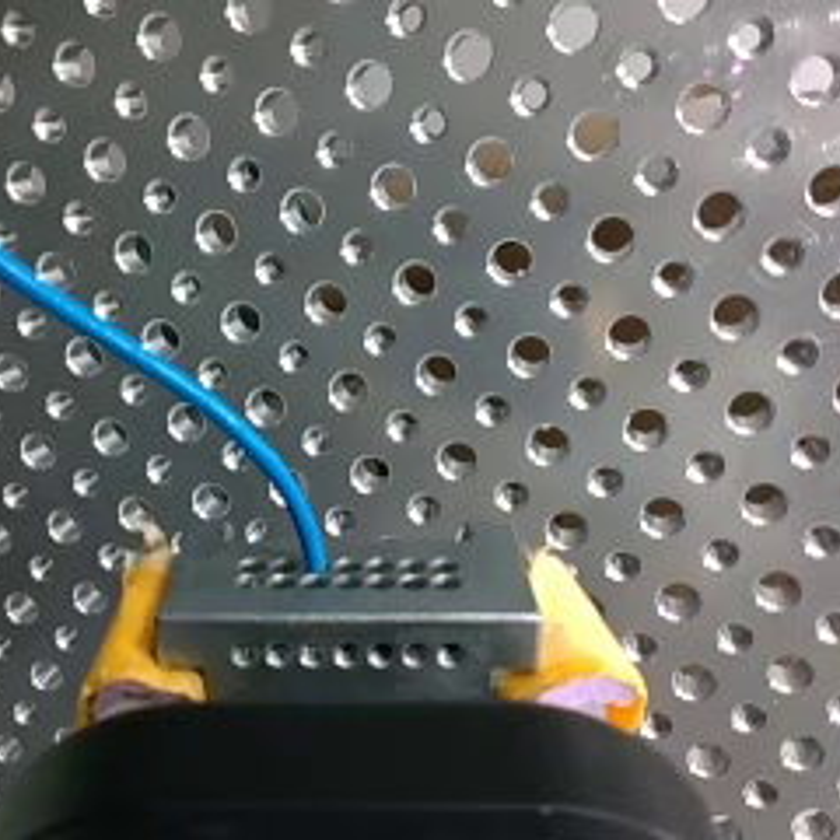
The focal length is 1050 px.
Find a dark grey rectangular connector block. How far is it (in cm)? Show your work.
Position in the image: (400, 628)
Edge pixels: (161, 622), (535, 611)
Size in pixels = √((535 − 161)² + (622 − 611)²) = 374 px
Real size ≈ 3.9 cm
Distance = focal length × real size / size in pixels = 1050 × 3.9 / 374 = 10.9 cm
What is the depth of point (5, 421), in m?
0.256
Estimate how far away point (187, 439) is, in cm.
24.6
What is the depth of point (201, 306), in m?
0.234
